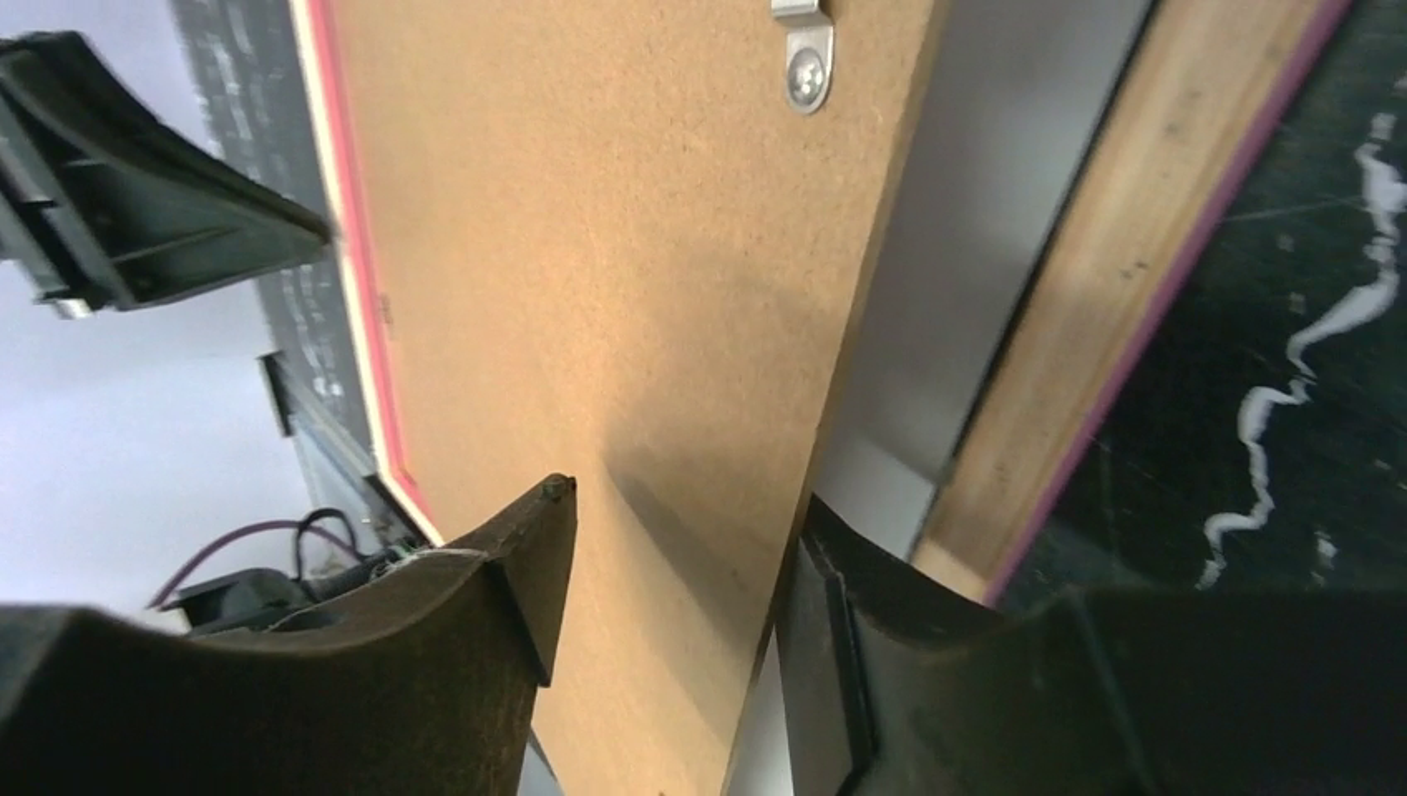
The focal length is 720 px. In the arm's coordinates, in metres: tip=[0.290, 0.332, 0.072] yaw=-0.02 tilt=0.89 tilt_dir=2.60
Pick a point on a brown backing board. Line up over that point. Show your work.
Brown backing board: at (628, 223)
Spot straight below the gripper: (668, 489)
Gap right in the image: about -0.016 m
Gap up in the image: about 0.052 m
Image right, in the arm's axes = (cos(yaw), sin(yaw)) = (cos(-0.02), sin(-0.02)) = (1.000, -0.020)
Image up, in the arm's axes = (-sin(yaw), cos(yaw)) = (0.020, 1.000)
Move = gap right * image right + gap up * image up = -0.016 * (1.000, -0.020) + 0.052 * (0.020, 1.000) = (-0.015, 0.052) m
New position = tip + move = (0.290, 0.332) + (-0.015, 0.052) = (0.275, 0.384) m
Length of the move = sqrt((-0.015)^2 + 0.052^2) = 0.054 m
Lined up already (within 0.02 m)? 0.054 >= 0.02, so no
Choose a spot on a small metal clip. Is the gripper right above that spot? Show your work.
Small metal clip: at (803, 65)
Spot straight below the gripper: (668, 489)
Gap right in the image: about 0.029 m
Gap up in the image: about 0.081 m
Image right, in the arm's axes = (cos(yaw), sin(yaw)) = (cos(-0.02), sin(-0.02)) = (1.000, -0.020)
Image up, in the arm's axes = (-sin(yaw), cos(yaw)) = (0.020, 1.000)
Move = gap right * image right + gap up * image up = 0.029 * (1.000, -0.020) + 0.081 * (0.020, 1.000) = (0.031, 0.080) m
New position = tip + move = (0.290, 0.332) + (0.031, 0.080) = (0.321, 0.412) m
Length of the move = sqrt(0.031^2 + 0.080^2) = 0.086 m
Lined up (within 0.02 m)? 0.086 >= 0.02, so no
